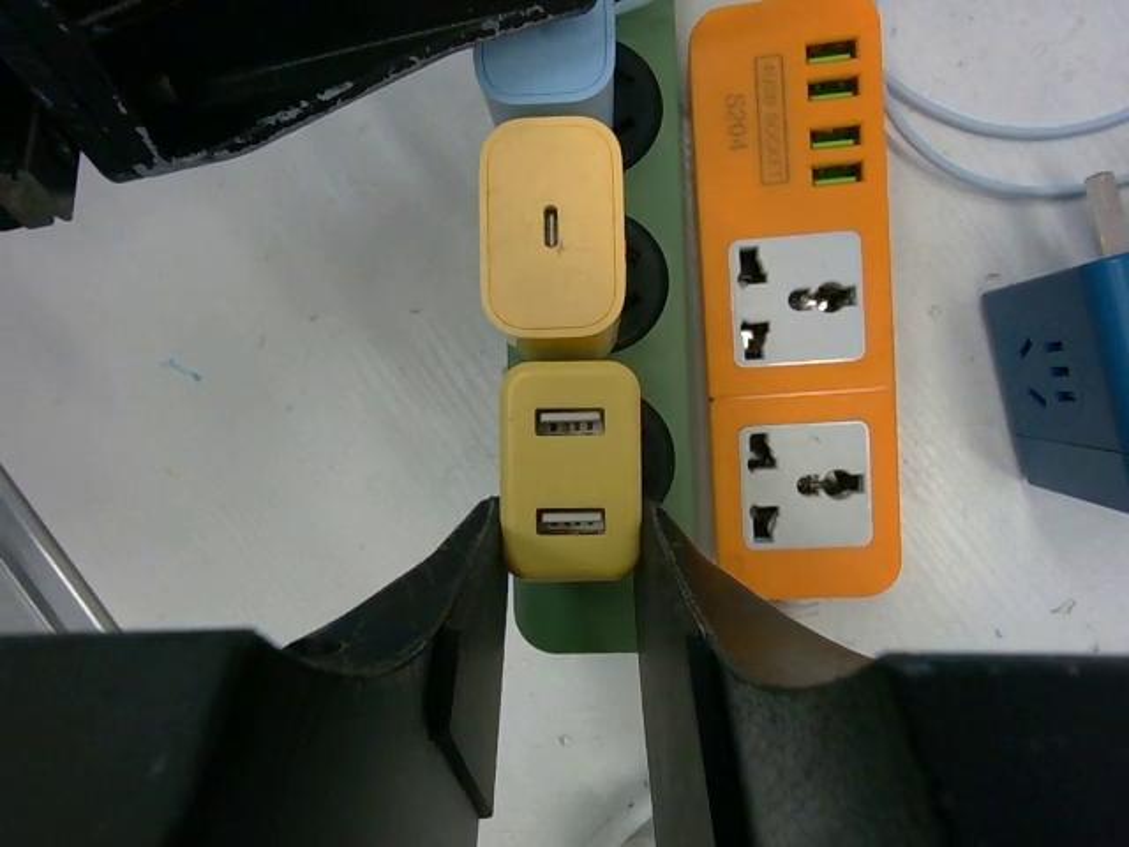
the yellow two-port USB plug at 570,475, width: About 26 mm.
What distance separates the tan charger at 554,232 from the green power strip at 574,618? About 86 mm.
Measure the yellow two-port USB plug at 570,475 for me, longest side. About 41 mm.
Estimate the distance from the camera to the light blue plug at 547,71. About 132 mm.
